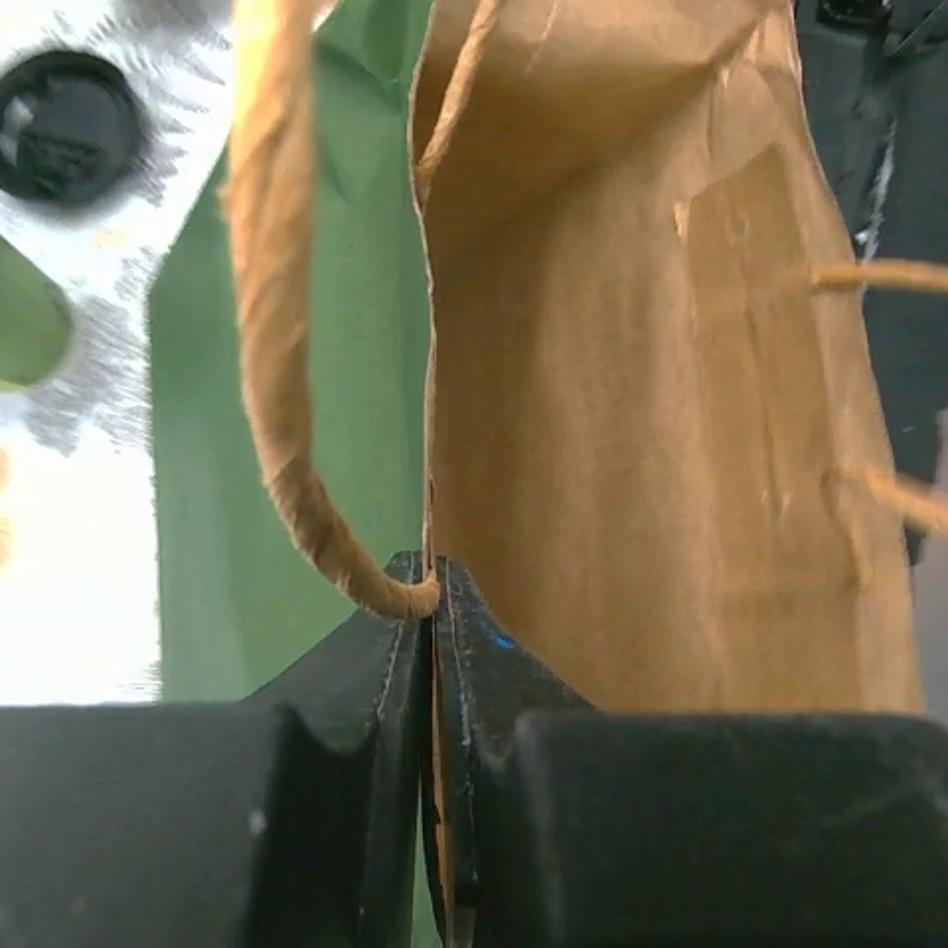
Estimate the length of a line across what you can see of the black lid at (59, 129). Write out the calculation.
True span ≈ 8.4 cm
Opposite edges: (47, 201), (73, 52)
Span in pixels = √((73 − 47)² + (201 − 52)²) = 151 px
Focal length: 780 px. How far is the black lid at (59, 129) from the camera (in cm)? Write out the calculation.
Depth = focal length × true span ÷ span in pixels = 780 × 8.4 ÷ 151 = 43.4 cm
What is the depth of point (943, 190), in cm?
40.1
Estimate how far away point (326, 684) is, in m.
0.085
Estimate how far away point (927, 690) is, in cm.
37.8
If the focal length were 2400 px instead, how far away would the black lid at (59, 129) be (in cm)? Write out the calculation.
Depth = focal length × true span ÷ span in pixels = 2400 × 8.4 ÷ 151 = 133.5 cm
